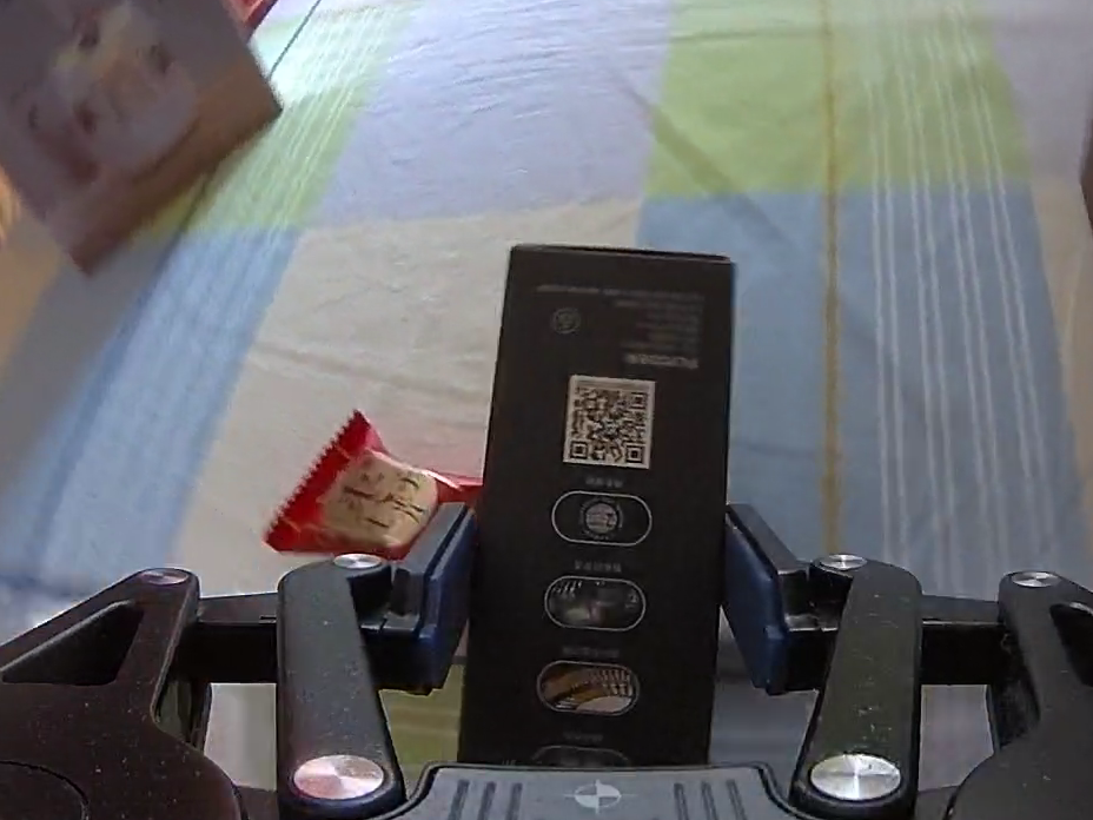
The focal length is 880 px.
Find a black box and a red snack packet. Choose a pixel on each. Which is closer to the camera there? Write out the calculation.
Black box: at (608, 435), depth: about 13.2 cm
Red snack packet: at (359, 498), depth: about 25.0 cm
Compare the depths: 13.2 < 25.0
Closer: black box
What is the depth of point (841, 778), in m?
0.06
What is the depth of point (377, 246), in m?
0.35
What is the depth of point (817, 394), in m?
0.27
